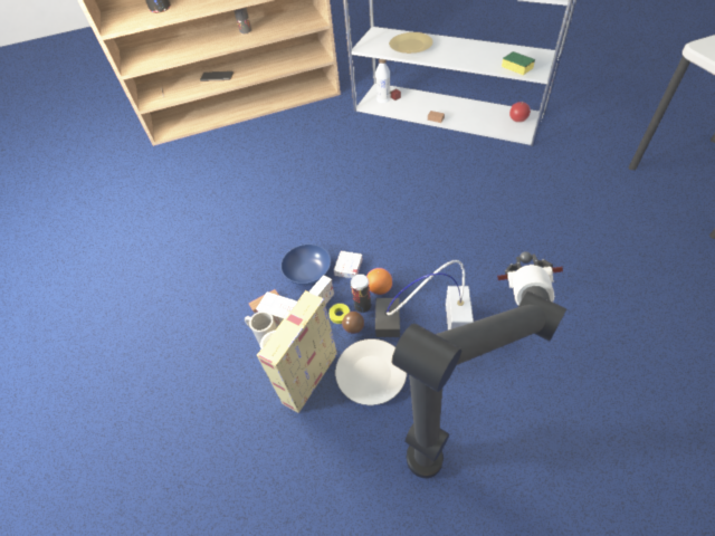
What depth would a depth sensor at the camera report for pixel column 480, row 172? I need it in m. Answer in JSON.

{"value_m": 1.78}

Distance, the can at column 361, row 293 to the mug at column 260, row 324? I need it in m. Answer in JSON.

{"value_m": 0.32}

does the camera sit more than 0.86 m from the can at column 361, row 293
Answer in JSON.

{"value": true}

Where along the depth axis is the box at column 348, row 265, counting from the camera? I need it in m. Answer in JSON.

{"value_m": 1.51}

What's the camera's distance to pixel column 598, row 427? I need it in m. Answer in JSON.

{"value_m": 1.15}

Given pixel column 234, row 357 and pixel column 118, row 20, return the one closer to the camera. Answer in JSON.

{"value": "pixel column 234, row 357"}

